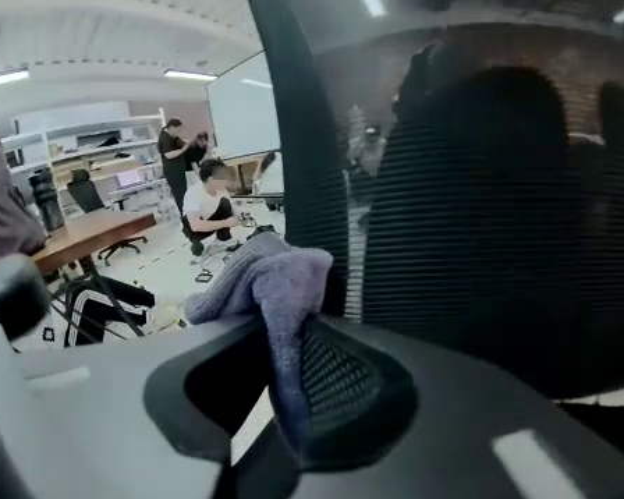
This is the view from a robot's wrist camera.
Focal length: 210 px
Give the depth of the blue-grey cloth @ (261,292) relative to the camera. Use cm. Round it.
approx. 9 centimetres
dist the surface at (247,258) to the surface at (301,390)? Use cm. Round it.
approx. 7 centimetres
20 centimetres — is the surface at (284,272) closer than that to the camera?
yes
